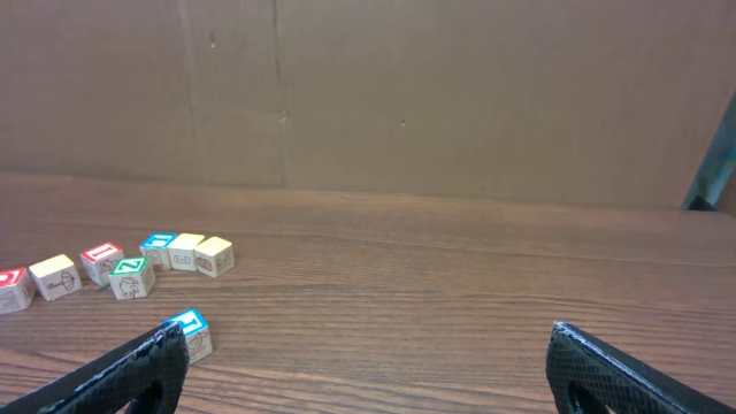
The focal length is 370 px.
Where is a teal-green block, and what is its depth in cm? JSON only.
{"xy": [130, 276], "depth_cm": 36.5}
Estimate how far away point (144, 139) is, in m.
0.63
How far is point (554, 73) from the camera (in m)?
0.54
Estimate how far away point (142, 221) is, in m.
0.52
